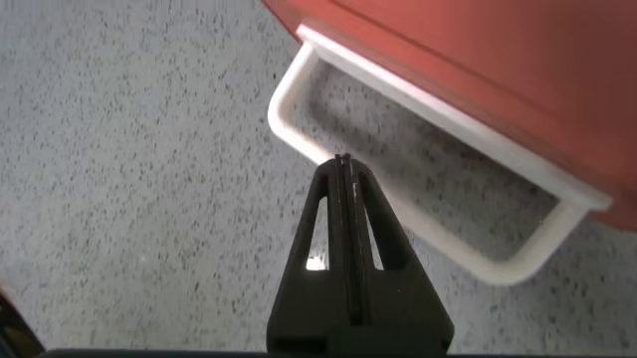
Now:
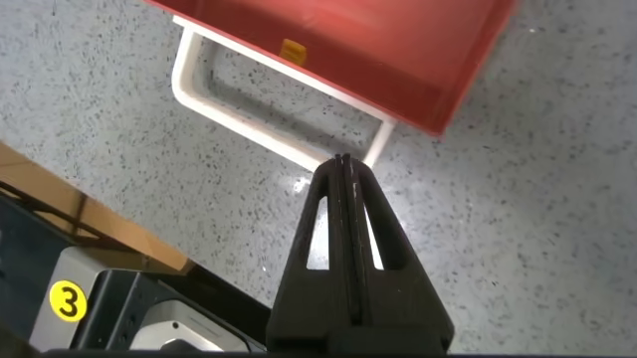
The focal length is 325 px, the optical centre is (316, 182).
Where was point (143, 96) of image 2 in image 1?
[128, 283]
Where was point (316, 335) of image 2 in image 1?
on the gripper
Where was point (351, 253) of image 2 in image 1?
on the gripper
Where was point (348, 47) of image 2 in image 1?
hidden
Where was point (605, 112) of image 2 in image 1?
out of view
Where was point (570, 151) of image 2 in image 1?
out of view
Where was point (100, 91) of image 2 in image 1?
[90, 262]
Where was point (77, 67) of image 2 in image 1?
[76, 232]
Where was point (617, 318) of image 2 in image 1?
out of view
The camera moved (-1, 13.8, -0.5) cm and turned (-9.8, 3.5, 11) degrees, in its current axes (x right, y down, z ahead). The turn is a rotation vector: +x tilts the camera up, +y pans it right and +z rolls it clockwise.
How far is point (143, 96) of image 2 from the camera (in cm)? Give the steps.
Same point in image 1: (128, 283)
Lens distortion: small
Corrected for the turn = (128, 283) rotated by (9.8, -3.5, -11) degrees = (128, 262)
Parallax in y = 262 - 96 = 166 px
Pixels from centre = 262 - 182 = 80 px
Depth = (focal length * move down - pixels from centre * move ahead) / parallax = (325 * 13.8 - 80 * (-0.5)) / 166 = (4485 - (-40)) / 166 = 4525 / 166 = 27.3 cm
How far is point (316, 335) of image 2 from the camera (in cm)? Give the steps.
Same point in image 1: it moves with the camera, so can't triangulate
Estimated depth ≈ 6.6 cm
